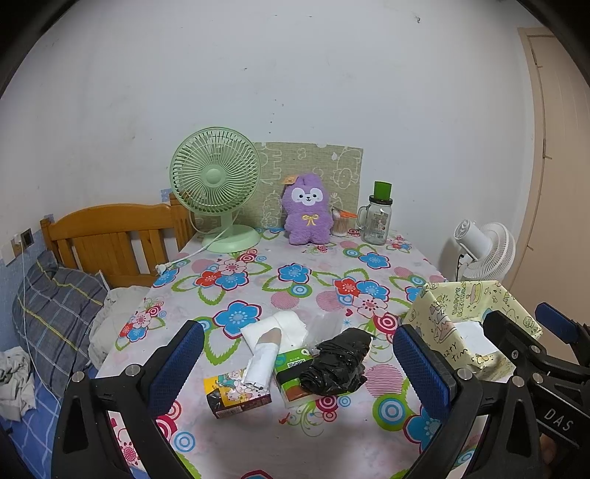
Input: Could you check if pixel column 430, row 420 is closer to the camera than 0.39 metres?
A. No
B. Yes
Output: B.
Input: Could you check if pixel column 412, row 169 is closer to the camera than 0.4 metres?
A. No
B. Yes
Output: A.
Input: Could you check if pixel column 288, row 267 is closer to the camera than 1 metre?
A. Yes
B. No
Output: A.
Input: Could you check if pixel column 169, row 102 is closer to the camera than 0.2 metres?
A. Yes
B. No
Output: B.
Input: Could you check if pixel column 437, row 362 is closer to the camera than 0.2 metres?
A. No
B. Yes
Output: B.
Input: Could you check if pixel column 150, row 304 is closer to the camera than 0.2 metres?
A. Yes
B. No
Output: B.
